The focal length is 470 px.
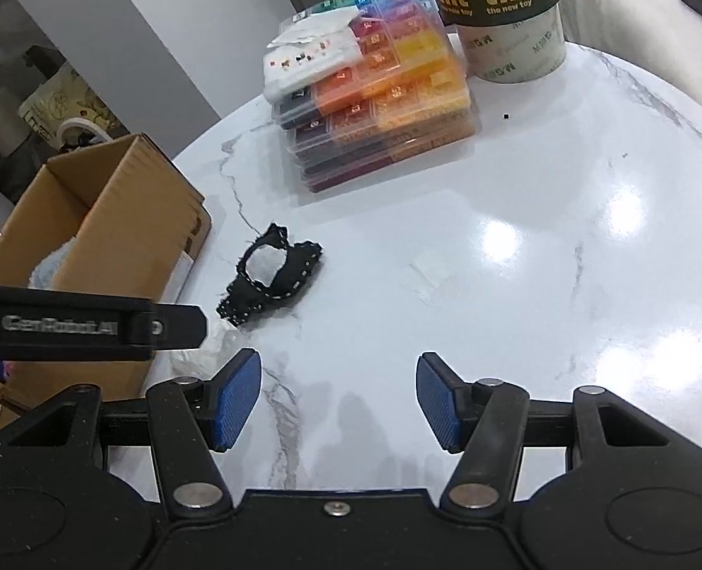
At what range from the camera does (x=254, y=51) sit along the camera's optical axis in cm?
127.8

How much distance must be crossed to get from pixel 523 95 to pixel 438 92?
0.250ft

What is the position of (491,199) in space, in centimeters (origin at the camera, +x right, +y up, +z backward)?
(8.5, 5.0, -27.1)

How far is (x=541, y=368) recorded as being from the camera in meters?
0.207

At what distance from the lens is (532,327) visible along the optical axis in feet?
0.723

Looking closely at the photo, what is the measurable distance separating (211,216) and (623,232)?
308mm

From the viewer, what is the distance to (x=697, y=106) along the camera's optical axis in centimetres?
23.7

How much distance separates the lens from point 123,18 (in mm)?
801

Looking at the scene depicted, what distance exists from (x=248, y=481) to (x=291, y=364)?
7.2cm

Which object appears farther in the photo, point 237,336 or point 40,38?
point 40,38

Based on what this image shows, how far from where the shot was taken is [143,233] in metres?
0.293

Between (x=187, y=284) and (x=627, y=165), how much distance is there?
31.6 cm

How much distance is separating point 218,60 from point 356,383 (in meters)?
1.097

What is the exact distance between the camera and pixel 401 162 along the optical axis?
32.0 cm

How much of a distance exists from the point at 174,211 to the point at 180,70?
0.790 m

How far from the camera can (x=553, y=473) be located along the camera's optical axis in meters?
0.171

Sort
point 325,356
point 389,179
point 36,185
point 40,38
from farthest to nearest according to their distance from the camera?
1. point 40,38
2. point 36,185
3. point 389,179
4. point 325,356

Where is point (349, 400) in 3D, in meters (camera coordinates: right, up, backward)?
(-0.001, -0.060, -0.240)

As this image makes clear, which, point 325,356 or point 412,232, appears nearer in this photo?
point 325,356

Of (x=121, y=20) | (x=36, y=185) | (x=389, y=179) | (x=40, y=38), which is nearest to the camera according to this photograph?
(x=389, y=179)

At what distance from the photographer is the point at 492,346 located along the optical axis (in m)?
0.224

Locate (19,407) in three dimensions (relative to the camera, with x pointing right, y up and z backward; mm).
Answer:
(-187, -74, -214)

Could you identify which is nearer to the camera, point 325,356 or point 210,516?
point 210,516
